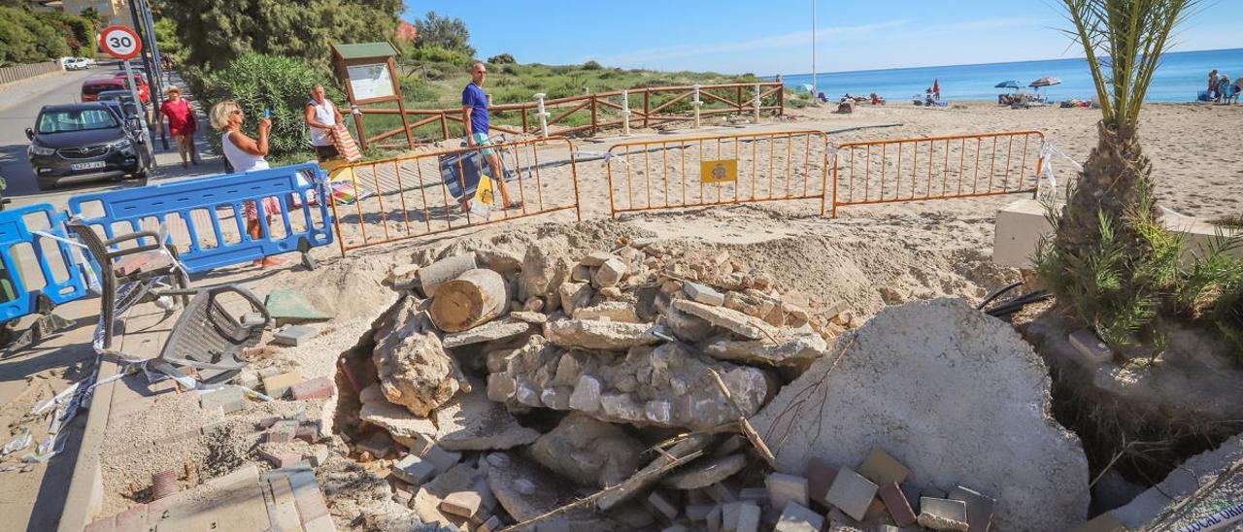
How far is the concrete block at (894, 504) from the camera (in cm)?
365.8
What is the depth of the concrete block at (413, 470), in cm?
480.5
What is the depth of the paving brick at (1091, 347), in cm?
399.0
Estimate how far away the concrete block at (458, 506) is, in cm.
452.7
